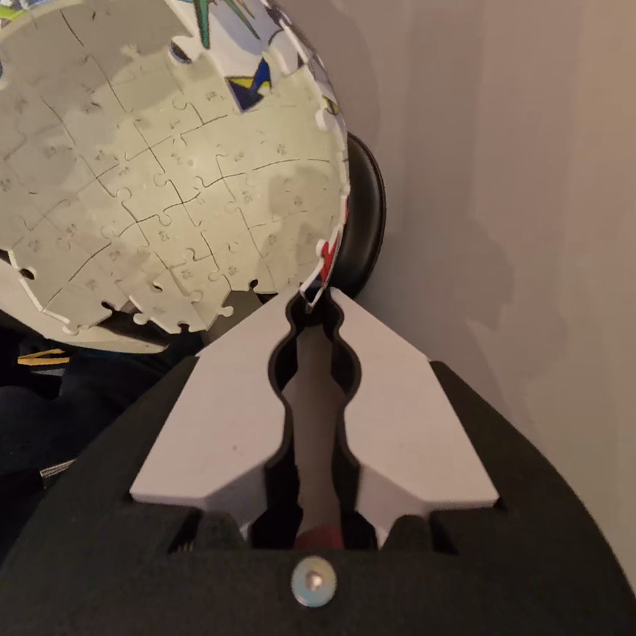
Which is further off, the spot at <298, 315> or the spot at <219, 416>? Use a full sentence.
When the spot at <298, 315> and the spot at <219, 416> are compared by camera distance, the farther is the spot at <298, 315>.
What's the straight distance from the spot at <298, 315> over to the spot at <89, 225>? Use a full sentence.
In the real scene, the spot at <298, 315> and the spot at <89, 225> are separated by 3.5in, point to point.
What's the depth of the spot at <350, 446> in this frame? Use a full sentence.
Relative to the camera, the spot at <350, 446> sits at a depth of 2.8in.
